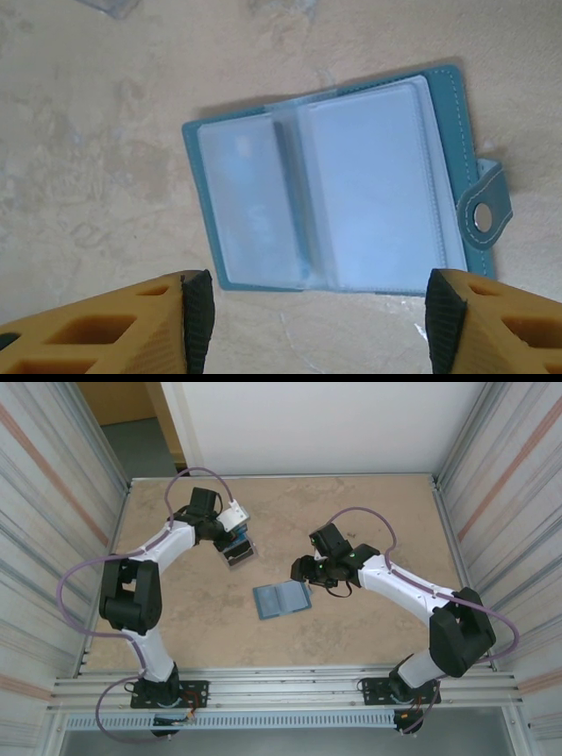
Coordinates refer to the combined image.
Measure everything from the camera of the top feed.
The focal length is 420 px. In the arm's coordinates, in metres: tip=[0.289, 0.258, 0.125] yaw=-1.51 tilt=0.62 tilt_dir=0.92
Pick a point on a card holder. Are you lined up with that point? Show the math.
Card holder: at (340, 194)
Where the gripper would land, going straight down: (432, 199)
Gap right in the image ~ -0.045 m
Gap up in the image ~ -0.003 m
Image right, in the arm's axes = (cos(yaw), sin(yaw)) = (cos(-1.51), sin(-1.51)) = (0.061, -0.998)
Image up, in the arm's axes = (-sin(yaw), cos(yaw)) = (0.998, 0.061)
Move = gap right * image right + gap up * image up = -0.045 * (0.061, -0.998) + (-0.003) * (0.998, 0.061) = (-0.006, 0.045) m
Target = tip + move = (0.289, 0.258) + (-0.006, 0.045) = (0.283, 0.303) m
Distance to move = sqrt((-0.006)**2 + 0.045**2) = 0.045 m
Lined up (within 0.02 m)? 0.045 >= 0.02, so no
